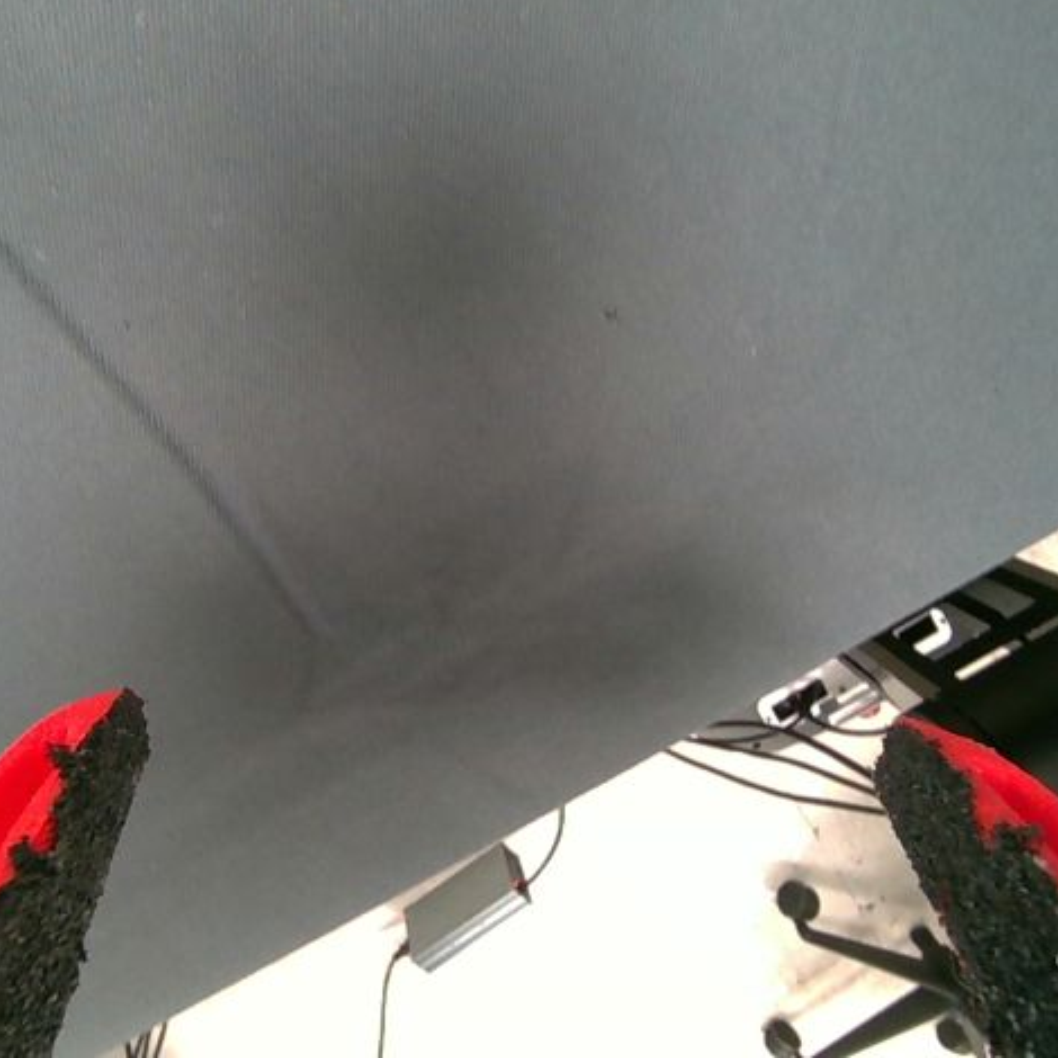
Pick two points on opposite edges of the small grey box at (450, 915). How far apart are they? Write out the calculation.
Physical span ~ 22.2 cm
Edges: (410, 945), (522, 865)
Span in pixels = sqrt((522 - 410)**2 + (945 - 865)**2) = 138 px
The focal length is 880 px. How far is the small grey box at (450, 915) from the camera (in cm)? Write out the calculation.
Distance = focal length * physical span / span in pixels = 880 * 22.2 / 138 = 141.6 cm
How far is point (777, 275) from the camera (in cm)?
14.1
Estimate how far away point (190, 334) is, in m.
0.131
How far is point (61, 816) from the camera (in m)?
0.077
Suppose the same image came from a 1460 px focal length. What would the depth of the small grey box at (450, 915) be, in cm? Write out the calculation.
Distance = focal length * physical span / span in pixels = 1460 * 22.2 / 138 = 234.9 cm
